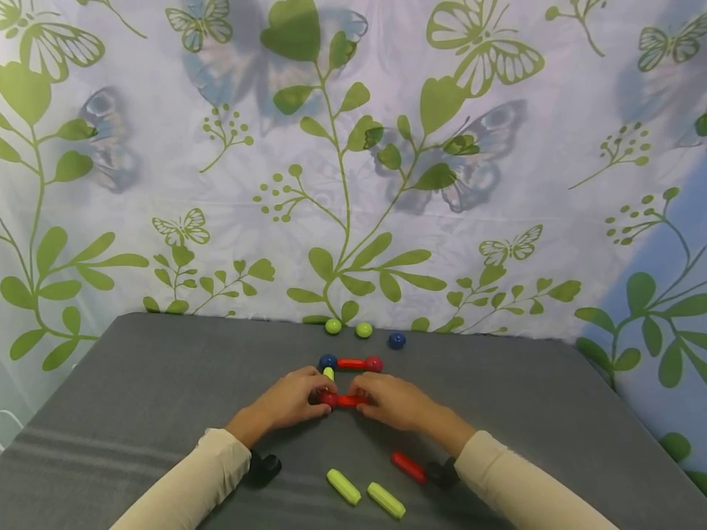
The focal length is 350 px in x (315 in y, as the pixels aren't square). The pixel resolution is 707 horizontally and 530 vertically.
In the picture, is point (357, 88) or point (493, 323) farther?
point (493, 323)

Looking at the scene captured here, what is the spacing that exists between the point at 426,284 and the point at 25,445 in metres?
0.727

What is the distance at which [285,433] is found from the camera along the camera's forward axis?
1.765 ft

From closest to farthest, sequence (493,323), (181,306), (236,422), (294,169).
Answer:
(236,422)
(294,169)
(181,306)
(493,323)

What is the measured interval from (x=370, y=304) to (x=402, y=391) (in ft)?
0.868

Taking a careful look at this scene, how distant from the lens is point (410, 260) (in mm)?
676

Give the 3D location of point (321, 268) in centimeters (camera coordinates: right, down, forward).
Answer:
(-6.4, 0.7, 69.0)

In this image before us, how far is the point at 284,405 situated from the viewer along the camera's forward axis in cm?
48.1

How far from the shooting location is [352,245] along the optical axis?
0.657 metres

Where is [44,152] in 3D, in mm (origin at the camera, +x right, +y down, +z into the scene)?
(-472, -193, 475)

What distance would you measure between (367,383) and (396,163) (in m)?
0.388

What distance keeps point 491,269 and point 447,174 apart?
0.768 feet

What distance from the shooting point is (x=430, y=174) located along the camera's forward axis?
0.592 metres

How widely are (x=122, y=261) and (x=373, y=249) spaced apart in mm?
512

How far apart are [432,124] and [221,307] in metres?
0.567

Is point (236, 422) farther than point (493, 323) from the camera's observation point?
No

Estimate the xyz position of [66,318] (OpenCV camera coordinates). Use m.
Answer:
(-0.566, 0.117, 0.616)

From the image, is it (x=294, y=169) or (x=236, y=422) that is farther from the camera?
(x=294, y=169)

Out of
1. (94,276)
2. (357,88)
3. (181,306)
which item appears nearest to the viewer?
(357,88)

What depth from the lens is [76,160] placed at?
513 millimetres

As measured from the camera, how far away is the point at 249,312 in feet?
2.472

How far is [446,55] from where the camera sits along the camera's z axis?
49.3cm

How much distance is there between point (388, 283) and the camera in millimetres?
718
